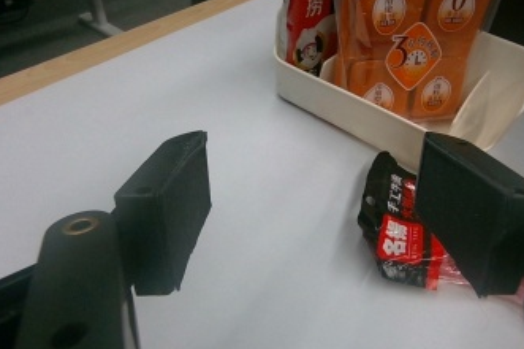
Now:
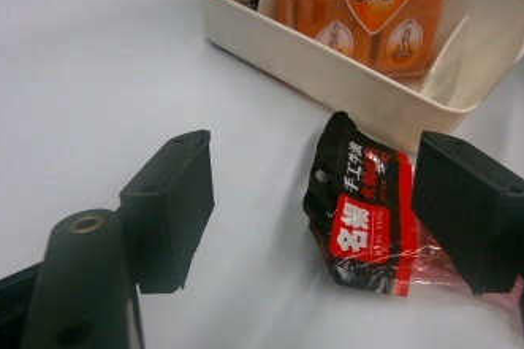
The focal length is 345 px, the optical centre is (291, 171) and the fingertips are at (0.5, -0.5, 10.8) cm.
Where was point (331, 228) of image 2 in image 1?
[378, 238]
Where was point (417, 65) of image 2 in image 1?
[447, 111]
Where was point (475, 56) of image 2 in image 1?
[499, 101]
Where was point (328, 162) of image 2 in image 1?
[375, 190]
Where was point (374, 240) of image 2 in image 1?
[411, 247]
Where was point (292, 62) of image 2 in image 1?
[345, 113]
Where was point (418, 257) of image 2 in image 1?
[445, 261]
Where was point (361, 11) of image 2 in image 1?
[399, 74]
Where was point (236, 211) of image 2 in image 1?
[305, 227]
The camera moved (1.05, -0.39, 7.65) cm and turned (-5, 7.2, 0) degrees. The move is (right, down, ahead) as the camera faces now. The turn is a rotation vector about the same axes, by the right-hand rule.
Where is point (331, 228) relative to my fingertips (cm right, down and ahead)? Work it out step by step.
Same point in image 1: (378, 238)
Lens distortion: small
Corrected for the turn = (378, 238) rotated by (5, -7.2, 0) degrees = (332, 206)
Parallax in y = 206 − 228 = -22 px
Pixels from centre = 206 − 171 = 35 px
Depth = (focal length × move down − pixels from centre × move ahead) / parallax = (345 × (-0.39) − 35 × 7.65) / (-22) = (-134.55 − 267.75) / (-22) = -402.3 / (-22) = 18.3 cm
Right of the camera = (x − centre x) × depth / focal length = (331 − 291) × 18.3 / 345 = 2.1 cm
Down from the camera = (y − centre y) × depth / focal length = (228 − 171) × 18.3 / 345 = 3.0 cm
Offset = (right, down, depth) − fingertips = (2.1, 3.0, 18.3) − (0.5, -0.5, 10.8) = (1.6, 3.5, 7.5) cm
Would the fingertips close on that exact spot? no
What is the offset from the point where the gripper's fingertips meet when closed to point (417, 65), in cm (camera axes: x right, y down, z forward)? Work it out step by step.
Same point in image 1: (447, 111)
Lens distortion: small
Corrected for the turn = (447, 111) rotated by (5, -7.2, 0) degrees = (400, 83)
Parallax in y = 83 − 65 = 18 px
Pixels from centre = 83 − 171 = -88 px
Depth = (focal length × move down − pixels from centre × move ahead) / parallax = (345 × (-0.39) − (-88) × 7.65) / 18 = (-134.55 − (-673.2)) / 18 = 538.65 / 18 = 29.9 cm
Right of the camera = (x − centre x) × depth / focal length = (417 − 291) × 29.9 / 345 = 10.9 cm
Down from the camera = (y − centre y) × depth / focal length = (65 − 171) × 29.9 / 345 = -9.2 cm
Offset = (right, down, depth) − fingertips = (10.9, -9.2, 29.9) − (0.5, -0.5, 10.8) = (10.4, -8.7, 19.1) cm
Would the fingertips close on that exact spot? no
